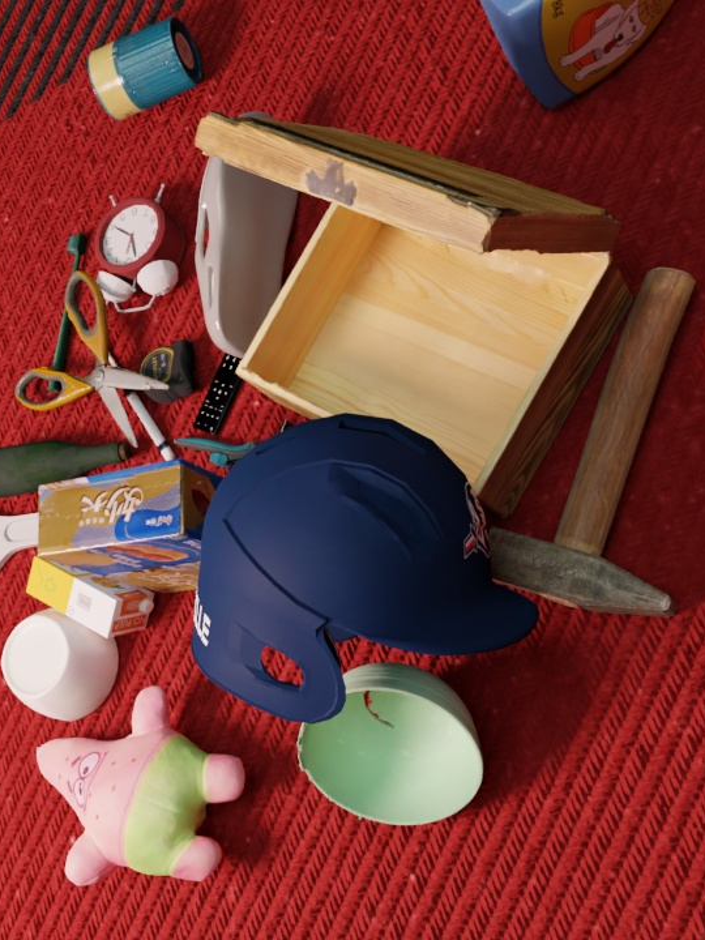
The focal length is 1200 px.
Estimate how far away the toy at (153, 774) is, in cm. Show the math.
Opposite edges: (38, 770), (245, 770)
Physical size parallel to the image plane ≈ 19.3 cm
Size in pixels = 245 - 38 = 207 px
Distance = focal length · physical size / size in pixels = 1200 · 19.3 / 207 = 111.9 cm
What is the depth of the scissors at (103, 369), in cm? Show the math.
Opposite edges: (89, 274), (24, 406)
Physical size parallel to the image plane ≈ 15.7 cm
Size in pixels = √((89 - 24)² + (406 - 274)²) = 147 px
Distance = focal length · physical size / size in pixels = 1200 · 15.7 / 147 = 128.2 cm
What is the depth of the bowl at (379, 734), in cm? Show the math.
Opposite edges: (297, 746), (480, 747)
Physical size parallel to the image plane ≈ 15.2 cm
Size in pixels = √((480 - 297)² + (747 - 746)²) = 183 px
Distance = focal length · physical size / size in pixels = 1200 · 15.2 / 183 = 99.7 cm
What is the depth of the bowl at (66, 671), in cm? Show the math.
Opposite edges: (5, 641), (110, 693)
Physical size parallel to the image plane ≈ 11.7 cm
Size in pixels = √((110 - 5)² + (693 - 641)²) = 117 px
Distance = focal length · physical size / size in pixels = 1200 · 11.7 / 117 = 120.0 cm
